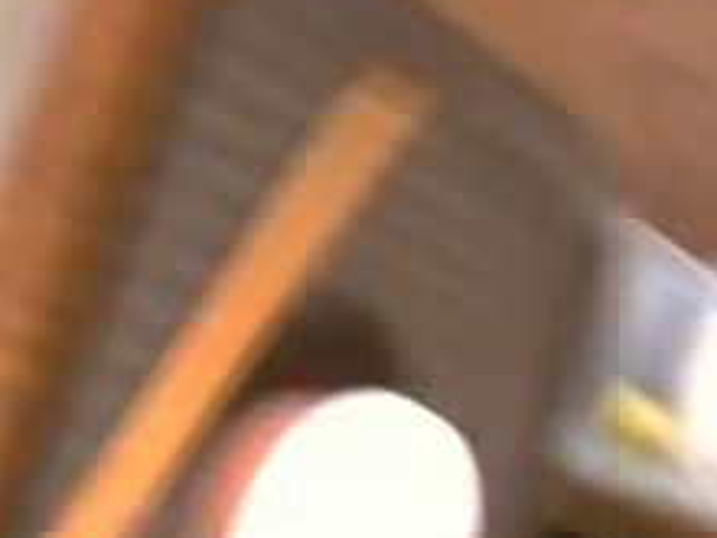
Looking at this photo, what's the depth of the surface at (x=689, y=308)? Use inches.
24.4 in
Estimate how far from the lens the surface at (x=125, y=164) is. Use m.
0.341 m
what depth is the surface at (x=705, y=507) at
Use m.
0.673 m
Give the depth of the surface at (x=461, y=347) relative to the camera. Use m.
0.481 m
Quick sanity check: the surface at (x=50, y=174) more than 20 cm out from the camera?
yes
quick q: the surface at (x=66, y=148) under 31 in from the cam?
yes
